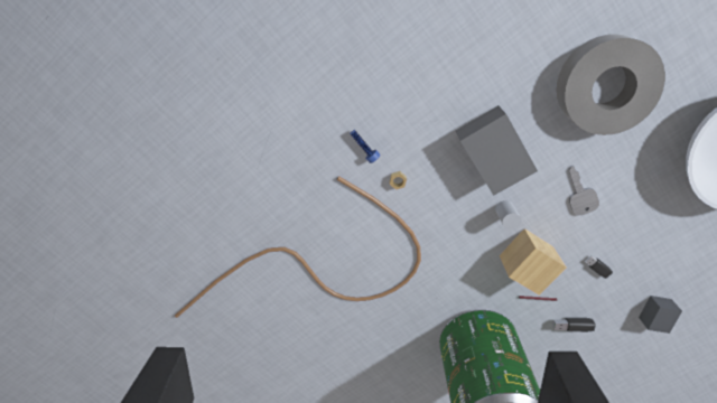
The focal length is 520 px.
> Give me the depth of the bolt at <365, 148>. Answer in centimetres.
40.9 centimetres
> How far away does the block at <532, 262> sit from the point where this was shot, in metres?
0.424 metres
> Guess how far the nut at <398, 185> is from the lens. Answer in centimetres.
42.8 centimetres
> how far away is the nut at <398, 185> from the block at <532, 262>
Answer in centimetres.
12.7 centimetres
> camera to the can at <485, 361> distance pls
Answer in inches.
16.6 inches
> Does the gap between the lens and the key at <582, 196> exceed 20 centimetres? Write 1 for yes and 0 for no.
1
